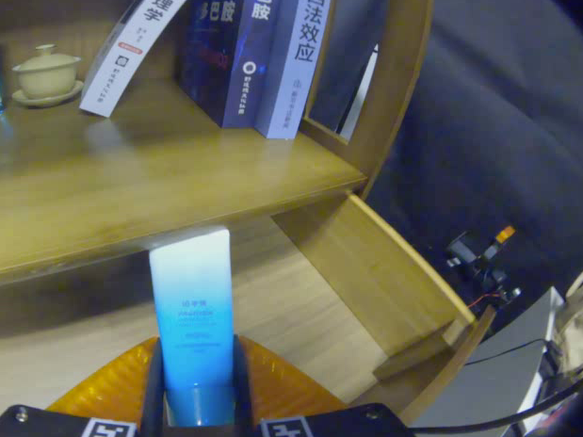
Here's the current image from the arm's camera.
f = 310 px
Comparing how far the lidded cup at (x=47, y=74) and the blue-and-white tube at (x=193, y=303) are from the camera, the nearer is the blue-and-white tube.
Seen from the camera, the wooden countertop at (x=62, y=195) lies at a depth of 5.9 in.
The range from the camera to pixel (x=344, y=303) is 11.8 in.
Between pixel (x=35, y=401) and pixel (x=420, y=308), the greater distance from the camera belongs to pixel (x=420, y=308).
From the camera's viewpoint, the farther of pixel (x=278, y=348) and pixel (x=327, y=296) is pixel (x=327, y=296).
